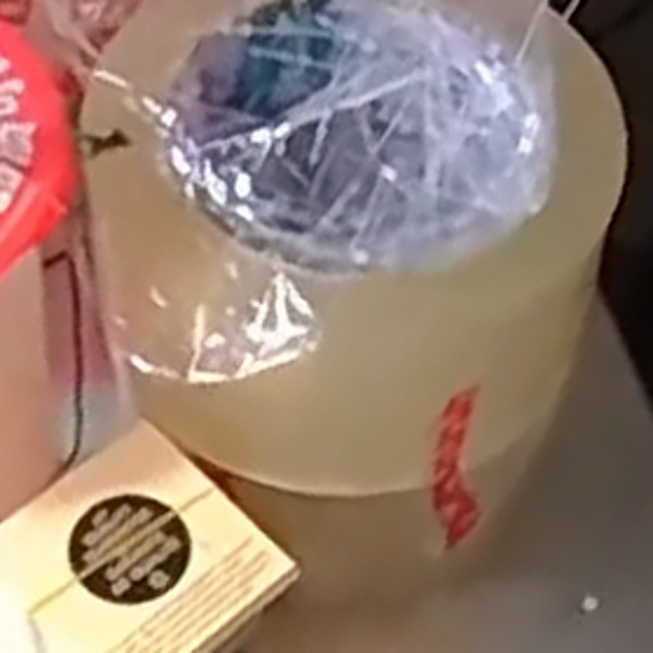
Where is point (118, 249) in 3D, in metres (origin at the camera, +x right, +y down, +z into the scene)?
(-0.042, -0.015, 0.333)

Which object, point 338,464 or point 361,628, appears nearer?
point 338,464

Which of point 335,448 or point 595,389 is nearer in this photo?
point 335,448

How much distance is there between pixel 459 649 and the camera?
1.297ft

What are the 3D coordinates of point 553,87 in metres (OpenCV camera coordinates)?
(0.045, -0.048, 0.334)

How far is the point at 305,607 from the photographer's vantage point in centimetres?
39.2

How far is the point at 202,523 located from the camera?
319mm

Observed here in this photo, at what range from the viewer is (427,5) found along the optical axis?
1.157ft

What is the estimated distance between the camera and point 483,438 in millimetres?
343

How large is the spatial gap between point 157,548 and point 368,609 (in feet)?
0.30

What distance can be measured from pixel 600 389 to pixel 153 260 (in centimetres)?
14.1

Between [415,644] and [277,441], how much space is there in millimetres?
83

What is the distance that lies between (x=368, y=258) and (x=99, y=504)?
0.233 ft

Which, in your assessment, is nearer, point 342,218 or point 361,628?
point 342,218

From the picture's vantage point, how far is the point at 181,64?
336mm

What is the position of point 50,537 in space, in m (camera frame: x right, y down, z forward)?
(-0.053, 0.041, 0.315)

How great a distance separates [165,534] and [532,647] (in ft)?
0.38

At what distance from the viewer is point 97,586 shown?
0.31 meters

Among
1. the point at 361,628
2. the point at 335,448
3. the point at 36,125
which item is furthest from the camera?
the point at 361,628

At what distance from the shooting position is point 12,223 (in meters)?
0.28

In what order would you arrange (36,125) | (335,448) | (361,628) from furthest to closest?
1. (361,628)
2. (335,448)
3. (36,125)

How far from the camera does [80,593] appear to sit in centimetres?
31.0
